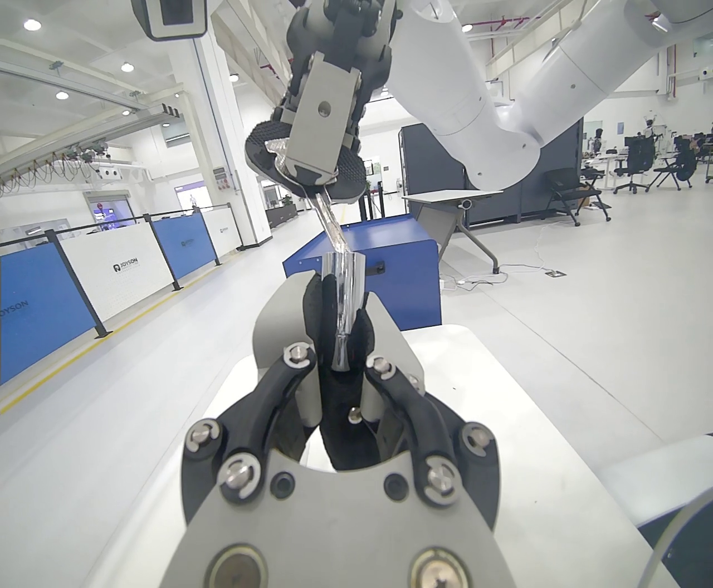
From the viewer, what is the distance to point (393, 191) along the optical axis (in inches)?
233.98

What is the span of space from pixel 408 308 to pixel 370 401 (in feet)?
2.151

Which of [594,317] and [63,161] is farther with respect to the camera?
[63,161]

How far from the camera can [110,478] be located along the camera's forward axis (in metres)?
1.129

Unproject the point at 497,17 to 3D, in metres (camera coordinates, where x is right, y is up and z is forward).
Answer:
(3.230, 5.825, 4.964)

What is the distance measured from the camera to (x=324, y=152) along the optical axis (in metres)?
0.108

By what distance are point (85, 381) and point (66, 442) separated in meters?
0.808

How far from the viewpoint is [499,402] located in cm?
42.5

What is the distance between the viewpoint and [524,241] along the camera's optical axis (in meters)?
3.166

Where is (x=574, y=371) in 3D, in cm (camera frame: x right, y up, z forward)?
(114.7, -35.4, 125.2)

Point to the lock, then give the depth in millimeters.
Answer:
[343, 295], 109 millimeters

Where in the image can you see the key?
(330, 219)

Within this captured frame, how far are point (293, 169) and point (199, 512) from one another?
4.44 inches

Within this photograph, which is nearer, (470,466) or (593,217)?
(470,466)

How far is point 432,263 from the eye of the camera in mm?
668

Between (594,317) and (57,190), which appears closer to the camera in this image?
(594,317)

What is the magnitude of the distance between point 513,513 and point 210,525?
0.366m

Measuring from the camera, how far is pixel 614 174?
15.161 ft

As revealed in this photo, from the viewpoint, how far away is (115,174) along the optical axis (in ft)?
16.690
